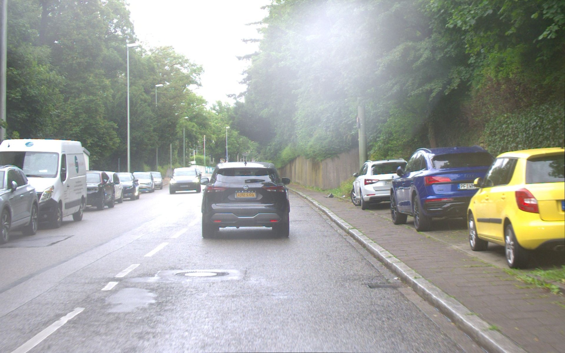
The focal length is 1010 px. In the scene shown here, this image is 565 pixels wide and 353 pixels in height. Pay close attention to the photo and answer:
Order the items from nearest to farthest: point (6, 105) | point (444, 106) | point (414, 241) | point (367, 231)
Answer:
point (414, 241) < point (367, 231) < point (444, 106) < point (6, 105)

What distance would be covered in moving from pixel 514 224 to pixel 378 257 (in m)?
4.48

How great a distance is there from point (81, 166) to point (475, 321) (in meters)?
21.4

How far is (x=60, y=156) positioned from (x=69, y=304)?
17696 mm

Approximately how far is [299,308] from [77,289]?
10.8ft

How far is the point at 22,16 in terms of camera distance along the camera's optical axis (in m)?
39.1

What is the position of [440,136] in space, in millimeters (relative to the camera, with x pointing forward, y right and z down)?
(33825, 5361, -1208)

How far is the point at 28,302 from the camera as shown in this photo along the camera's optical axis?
1138 centimetres

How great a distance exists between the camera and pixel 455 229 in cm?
2052

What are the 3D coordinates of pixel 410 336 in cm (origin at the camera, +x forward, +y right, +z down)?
(900, 116, 145)

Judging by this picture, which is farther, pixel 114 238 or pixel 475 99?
pixel 475 99

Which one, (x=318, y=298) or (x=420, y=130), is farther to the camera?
(x=420, y=130)

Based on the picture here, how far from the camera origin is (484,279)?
12.3 m

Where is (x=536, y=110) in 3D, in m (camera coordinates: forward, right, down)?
(24.33, 6.16, -1.51)

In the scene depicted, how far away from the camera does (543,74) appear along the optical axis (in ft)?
73.1

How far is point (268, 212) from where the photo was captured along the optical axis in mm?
20019

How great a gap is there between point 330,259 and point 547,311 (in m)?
7.09

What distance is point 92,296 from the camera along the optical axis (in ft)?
39.3

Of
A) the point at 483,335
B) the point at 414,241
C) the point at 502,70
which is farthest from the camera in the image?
the point at 502,70

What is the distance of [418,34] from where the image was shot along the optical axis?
34333 millimetres

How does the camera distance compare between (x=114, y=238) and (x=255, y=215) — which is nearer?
(x=255, y=215)

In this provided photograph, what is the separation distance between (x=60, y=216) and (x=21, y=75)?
1378 cm

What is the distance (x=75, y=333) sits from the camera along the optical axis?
8.92 meters
